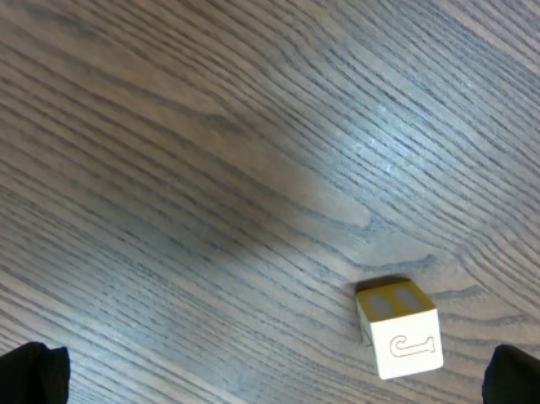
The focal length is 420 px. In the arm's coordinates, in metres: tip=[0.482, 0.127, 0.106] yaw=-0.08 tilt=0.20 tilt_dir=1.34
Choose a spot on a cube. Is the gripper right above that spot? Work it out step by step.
Cube: at (395, 309)
Where the gripper would land: (253, 232)
Offset right in the picture ~ 0.064 m
Offset up in the picture ~ -0.029 m
Picture right, in the arm's axes = (cos(yaw), sin(yaw)) = (cos(-0.08), sin(-0.08)) = (0.997, -0.080)
Picture up, in the arm's axes = (-sin(yaw), cos(yaw)) = (0.080, 0.997)
Move = offset right * picture right + offset up * picture up = 0.064 * (0.997, -0.080) + (-0.029) * (0.080, 0.997) = (0.061, -0.034) m
Target = tip + move = (0.482, 0.127) + (0.061, -0.034) = (0.543, 0.093) m
Distance to move = sqrt(0.061**2 + (-0.034)**2) = 0.070 m
Lined up (within 0.02 m)? 0.070 >= 0.02, so no
